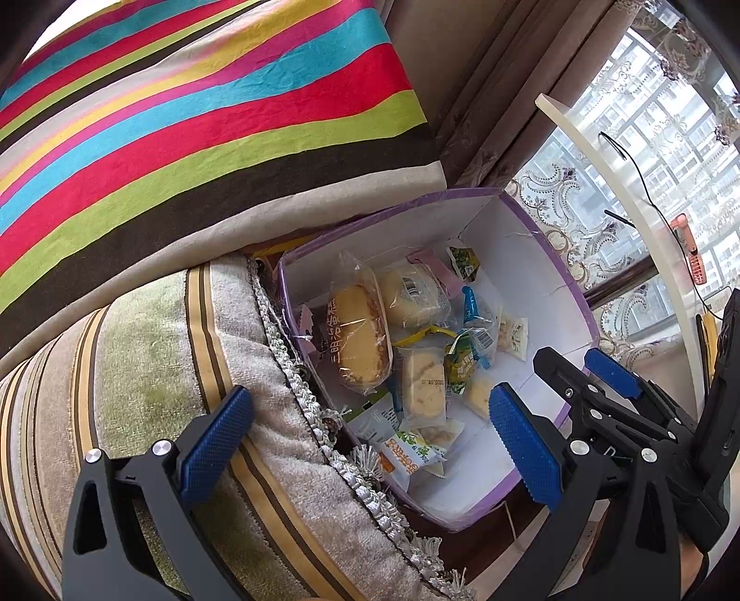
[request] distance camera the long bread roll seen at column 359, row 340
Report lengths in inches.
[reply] The picture puts the long bread roll seen at column 359, row 340 at a depth of 9.6 inches.
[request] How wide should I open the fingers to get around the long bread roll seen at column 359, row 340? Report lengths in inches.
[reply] The real-world width of the long bread roll seen at column 359, row 340 is close to 1.9 inches.
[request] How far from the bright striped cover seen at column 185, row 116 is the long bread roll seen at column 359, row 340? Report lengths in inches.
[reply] The estimated distance from the bright striped cover seen at column 185, row 116 to the long bread roll seen at column 359, row 340 is 11.2 inches.
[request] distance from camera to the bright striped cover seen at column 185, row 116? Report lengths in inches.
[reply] The camera sees the bright striped cover seen at column 185, row 116 at a depth of 7.4 inches.
